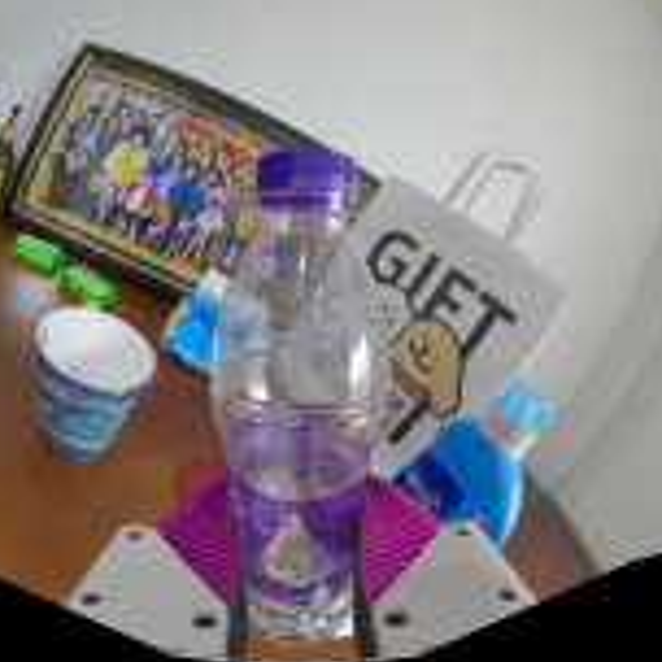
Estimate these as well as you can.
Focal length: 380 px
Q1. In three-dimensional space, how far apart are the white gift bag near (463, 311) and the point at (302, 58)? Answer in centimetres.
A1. 50.9 centimetres

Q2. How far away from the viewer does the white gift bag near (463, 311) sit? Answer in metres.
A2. 0.429 metres

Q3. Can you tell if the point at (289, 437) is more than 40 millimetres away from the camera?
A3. Yep

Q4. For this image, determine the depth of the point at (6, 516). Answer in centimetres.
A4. 16.5 centimetres

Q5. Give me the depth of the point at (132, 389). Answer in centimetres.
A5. 22.8 centimetres

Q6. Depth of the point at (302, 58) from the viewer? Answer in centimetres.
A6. 54.3 centimetres

